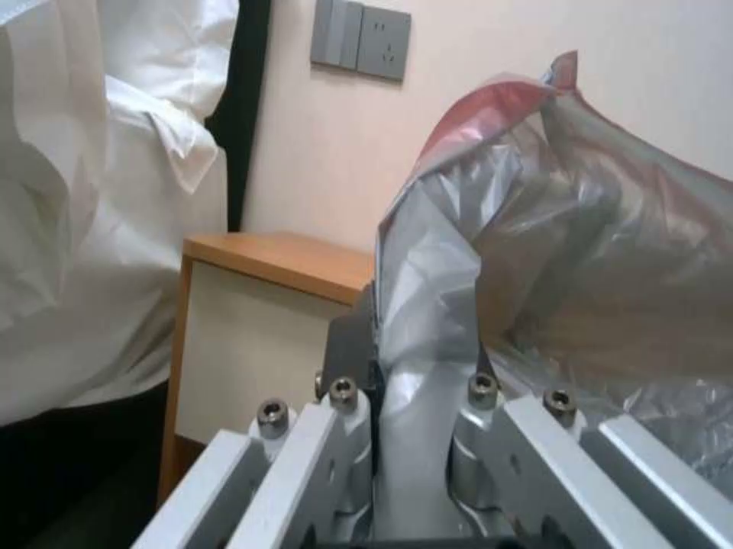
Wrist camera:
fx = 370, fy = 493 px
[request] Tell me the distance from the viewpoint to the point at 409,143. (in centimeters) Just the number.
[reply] 64.6
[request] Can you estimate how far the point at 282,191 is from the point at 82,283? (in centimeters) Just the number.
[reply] 38.3
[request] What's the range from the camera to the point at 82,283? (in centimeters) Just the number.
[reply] 34.7
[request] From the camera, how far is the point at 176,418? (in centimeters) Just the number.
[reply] 41.0
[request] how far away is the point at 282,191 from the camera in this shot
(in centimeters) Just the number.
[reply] 69.2
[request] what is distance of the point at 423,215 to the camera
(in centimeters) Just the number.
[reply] 12.9
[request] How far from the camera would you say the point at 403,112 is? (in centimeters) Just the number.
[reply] 64.4
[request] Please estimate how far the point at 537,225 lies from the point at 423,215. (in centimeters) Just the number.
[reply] 4.0
